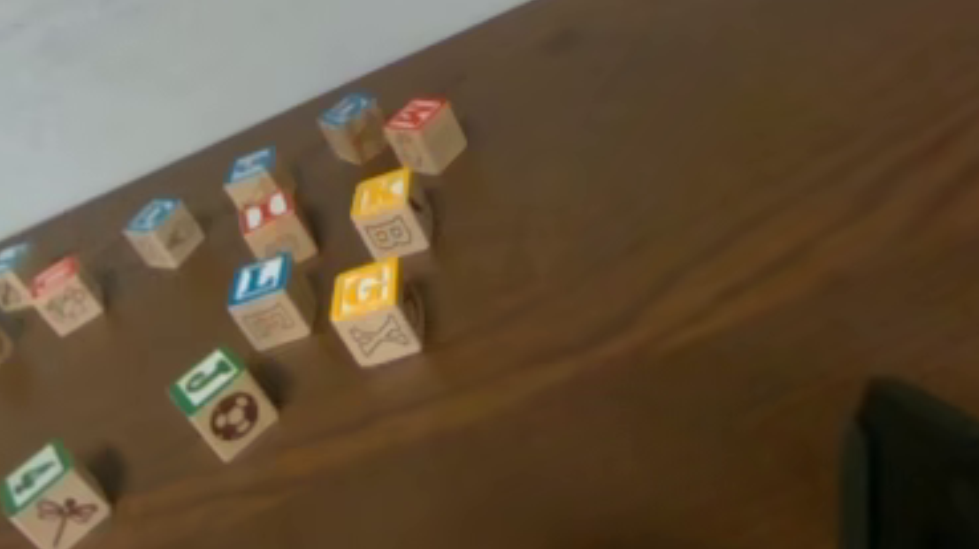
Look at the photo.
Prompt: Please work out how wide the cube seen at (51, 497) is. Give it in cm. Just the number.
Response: 3.2

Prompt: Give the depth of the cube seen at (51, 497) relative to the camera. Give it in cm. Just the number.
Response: 34.9

